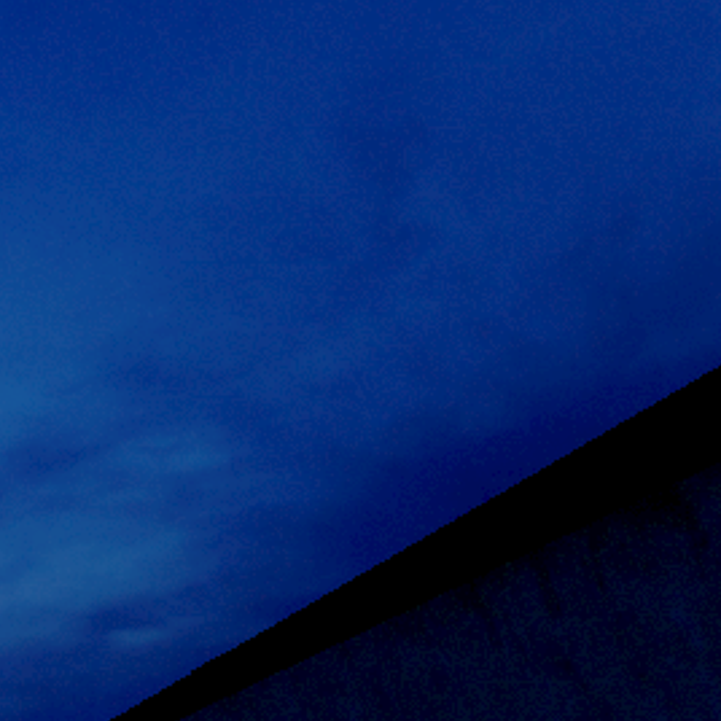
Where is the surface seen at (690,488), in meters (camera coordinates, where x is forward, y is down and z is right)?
(2.77, 0.43, 1.12)

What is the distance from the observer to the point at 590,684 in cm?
318

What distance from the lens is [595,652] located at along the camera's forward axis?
3148 millimetres

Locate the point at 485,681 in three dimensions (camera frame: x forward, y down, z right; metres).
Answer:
(3.72, 1.47, 0.56)

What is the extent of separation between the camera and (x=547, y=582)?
11.0ft

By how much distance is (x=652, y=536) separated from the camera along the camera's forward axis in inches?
114

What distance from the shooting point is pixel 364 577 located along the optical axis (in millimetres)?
4338

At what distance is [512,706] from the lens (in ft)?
11.7

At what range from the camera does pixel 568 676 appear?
328cm

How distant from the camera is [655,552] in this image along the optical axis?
290 centimetres

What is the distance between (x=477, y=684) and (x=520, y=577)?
2.17 feet

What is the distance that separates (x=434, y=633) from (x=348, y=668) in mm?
904

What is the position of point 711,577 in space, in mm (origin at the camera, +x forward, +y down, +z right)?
(2697, 729, 1188)

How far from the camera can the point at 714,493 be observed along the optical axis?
269 cm
